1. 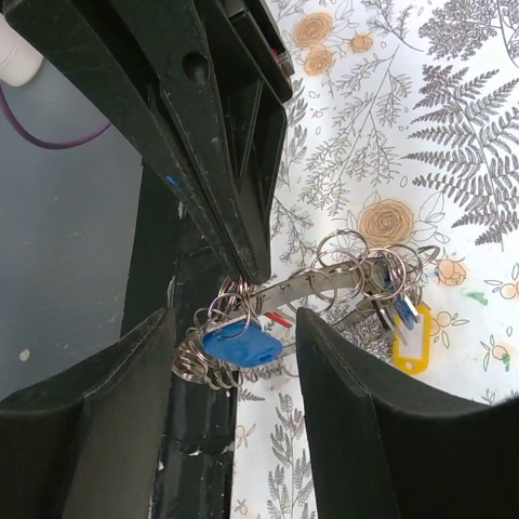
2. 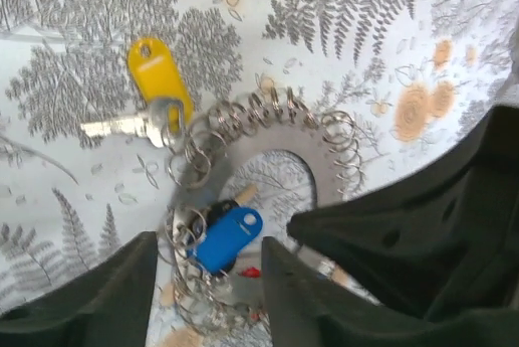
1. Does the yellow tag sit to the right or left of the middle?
left
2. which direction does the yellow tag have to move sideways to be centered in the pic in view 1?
left
